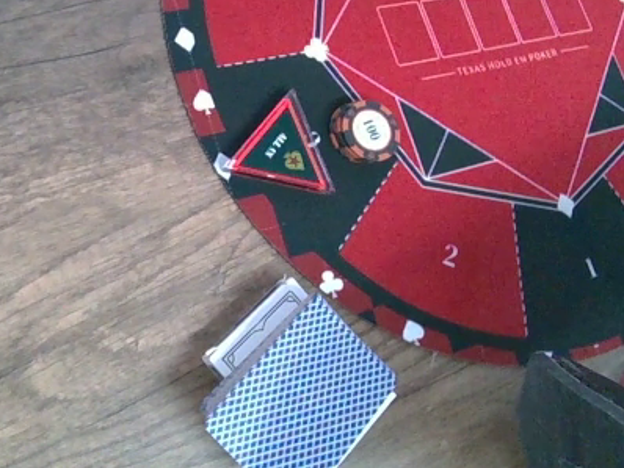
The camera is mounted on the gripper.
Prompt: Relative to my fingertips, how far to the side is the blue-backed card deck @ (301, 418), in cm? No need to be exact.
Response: Best guess: 3cm right.

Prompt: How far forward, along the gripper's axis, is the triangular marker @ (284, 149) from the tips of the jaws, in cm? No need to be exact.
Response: I'd say 27cm.

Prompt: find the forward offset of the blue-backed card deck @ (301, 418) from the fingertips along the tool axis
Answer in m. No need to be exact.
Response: About 0.15m along the axis.

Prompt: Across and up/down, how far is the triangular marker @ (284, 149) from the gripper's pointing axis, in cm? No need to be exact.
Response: Go 3cm right and 7cm down.

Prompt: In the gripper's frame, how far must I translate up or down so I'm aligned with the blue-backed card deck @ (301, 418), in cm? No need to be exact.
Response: Shift 16cm down.

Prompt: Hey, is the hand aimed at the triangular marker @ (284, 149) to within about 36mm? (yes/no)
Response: no

